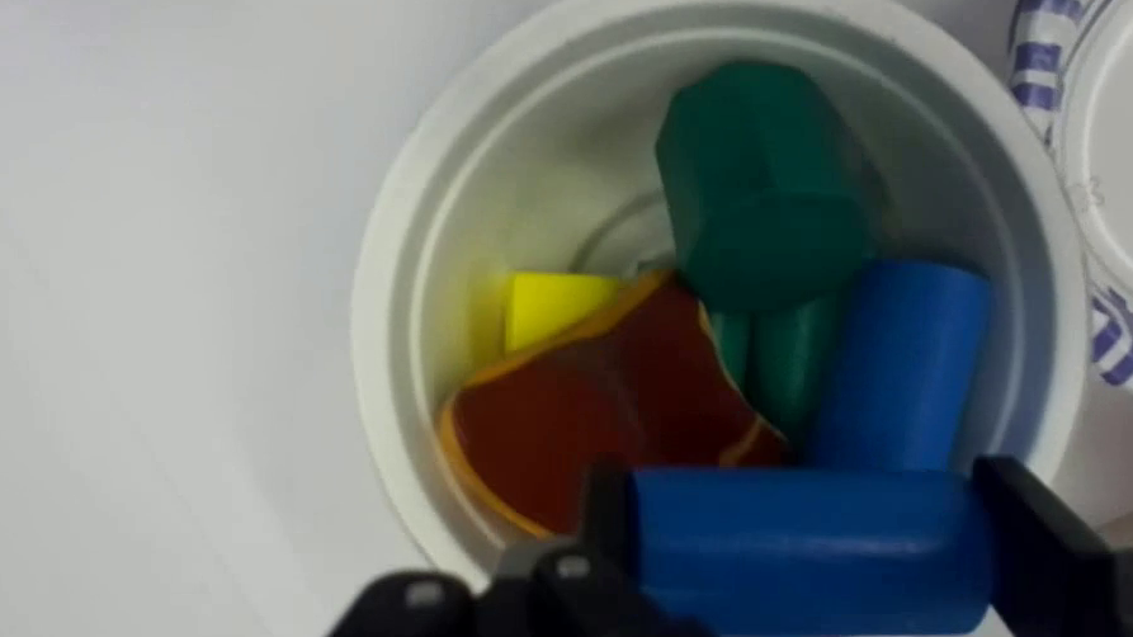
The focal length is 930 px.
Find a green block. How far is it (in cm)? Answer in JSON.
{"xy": [773, 218], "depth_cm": 19.3}
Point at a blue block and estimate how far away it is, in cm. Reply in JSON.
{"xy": [778, 551], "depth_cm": 15.0}
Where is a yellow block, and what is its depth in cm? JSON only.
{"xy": [552, 301], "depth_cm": 21.5}
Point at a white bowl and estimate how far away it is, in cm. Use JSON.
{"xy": [519, 193], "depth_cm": 22.9}
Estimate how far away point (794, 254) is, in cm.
20.0
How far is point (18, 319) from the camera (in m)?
0.256
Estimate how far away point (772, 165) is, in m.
0.192
